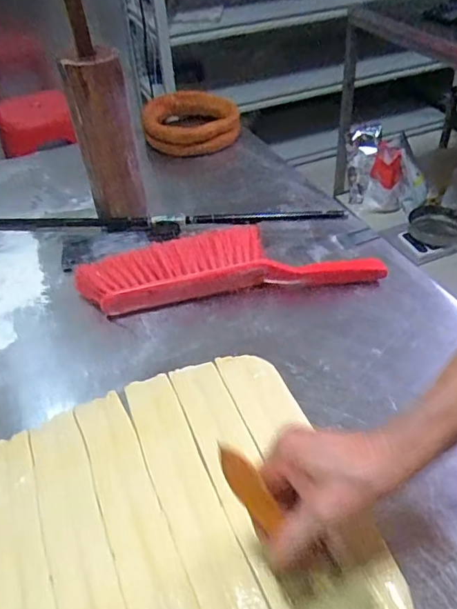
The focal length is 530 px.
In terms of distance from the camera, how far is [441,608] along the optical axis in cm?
39.9

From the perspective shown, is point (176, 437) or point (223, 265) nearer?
point (176, 437)

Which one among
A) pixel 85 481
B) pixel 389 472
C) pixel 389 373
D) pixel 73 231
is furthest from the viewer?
pixel 73 231

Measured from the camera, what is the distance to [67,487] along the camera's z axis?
1.662 feet

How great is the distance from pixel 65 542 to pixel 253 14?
2.345 meters

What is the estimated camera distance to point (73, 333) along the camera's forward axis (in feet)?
2.199

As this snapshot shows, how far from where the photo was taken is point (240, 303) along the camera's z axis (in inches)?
27.28

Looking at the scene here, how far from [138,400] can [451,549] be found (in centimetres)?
34.0

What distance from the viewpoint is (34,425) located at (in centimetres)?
58.1

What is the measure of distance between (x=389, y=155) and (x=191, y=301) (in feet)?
4.912

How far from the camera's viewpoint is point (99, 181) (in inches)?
32.73

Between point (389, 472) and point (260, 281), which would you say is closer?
point (389, 472)

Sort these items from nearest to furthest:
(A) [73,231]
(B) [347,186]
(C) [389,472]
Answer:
1. (C) [389,472]
2. (A) [73,231]
3. (B) [347,186]

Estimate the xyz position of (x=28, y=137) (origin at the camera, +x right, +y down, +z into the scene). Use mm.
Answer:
(-910, -759, 2521)

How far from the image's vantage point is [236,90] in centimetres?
249.5

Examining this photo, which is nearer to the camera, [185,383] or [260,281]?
[185,383]

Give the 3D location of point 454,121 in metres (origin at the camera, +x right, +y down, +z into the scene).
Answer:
(0.981, -0.790, 2.324)

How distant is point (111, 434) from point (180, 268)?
234 millimetres

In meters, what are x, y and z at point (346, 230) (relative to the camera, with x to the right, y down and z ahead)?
(0.178, -0.111, 0.800)

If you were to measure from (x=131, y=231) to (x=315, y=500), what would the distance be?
0.571 metres

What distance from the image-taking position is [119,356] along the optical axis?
639 mm

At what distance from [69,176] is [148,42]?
6.291ft

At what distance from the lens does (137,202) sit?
0.855m
